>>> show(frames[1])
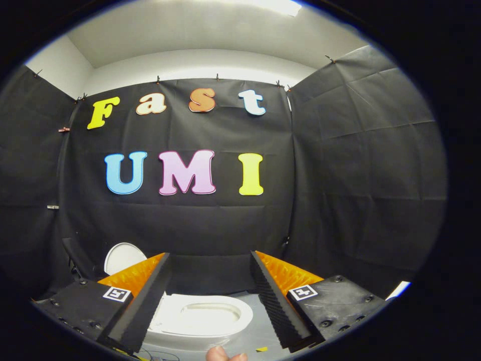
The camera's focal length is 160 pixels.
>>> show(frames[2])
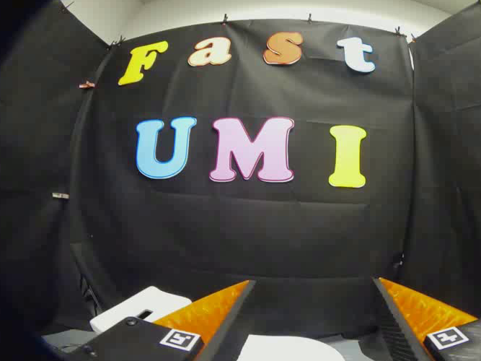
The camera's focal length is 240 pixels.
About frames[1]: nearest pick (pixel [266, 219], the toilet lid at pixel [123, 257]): the toilet lid at pixel [123, 257]
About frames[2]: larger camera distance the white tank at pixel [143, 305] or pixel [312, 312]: pixel [312, 312]
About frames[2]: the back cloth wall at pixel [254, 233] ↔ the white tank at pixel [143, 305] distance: 0.559 metres
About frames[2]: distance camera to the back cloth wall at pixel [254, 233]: 0.946 metres
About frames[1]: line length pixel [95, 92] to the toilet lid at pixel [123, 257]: 1.677 metres
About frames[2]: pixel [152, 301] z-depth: 0.652 metres
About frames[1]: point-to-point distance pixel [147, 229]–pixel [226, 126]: 0.943 metres
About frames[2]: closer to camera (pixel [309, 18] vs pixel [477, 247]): pixel [477, 247]
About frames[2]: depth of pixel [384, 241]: 0.861 metres
